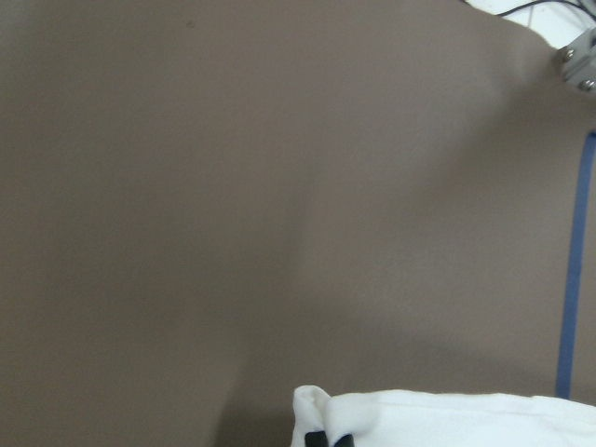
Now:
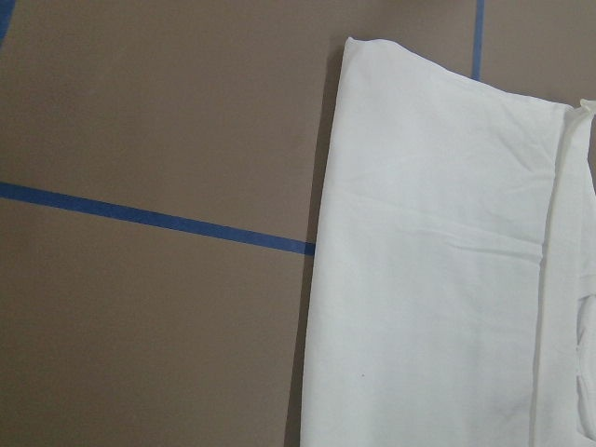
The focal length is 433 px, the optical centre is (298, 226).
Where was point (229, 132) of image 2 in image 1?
[95, 422]
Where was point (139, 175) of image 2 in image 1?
out of view
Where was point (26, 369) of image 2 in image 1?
out of view
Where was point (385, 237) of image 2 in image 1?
out of view
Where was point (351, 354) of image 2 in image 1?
out of view
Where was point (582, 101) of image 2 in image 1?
out of view
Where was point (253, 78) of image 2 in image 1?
[168, 320]
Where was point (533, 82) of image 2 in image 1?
out of view
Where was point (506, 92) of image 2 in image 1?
out of view
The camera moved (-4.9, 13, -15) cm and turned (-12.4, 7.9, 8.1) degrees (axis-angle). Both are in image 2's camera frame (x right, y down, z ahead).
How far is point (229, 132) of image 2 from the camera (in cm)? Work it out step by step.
Same point in image 1: (95, 422)
Lens distortion: small
Without the rotation = (95, 422) rotated by (12.4, -7.9, -8.1) degrees = (61, 357)
Shift in y = 357 - 132 = 225 px
Pixels from centre = 357 - 226 = 131 px
Depth = (focal length * move down - pixels from centre * move ahead) / shift = (433 * 13 - 131 * (-15)) / 225 = (5629 - (-1965)) / 225 = 7594 / 225 = 33.8 cm
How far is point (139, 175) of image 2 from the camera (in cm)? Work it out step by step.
Same point in image 1: out of view, so can't triangulate
Estimated depth ~ 30.9 cm
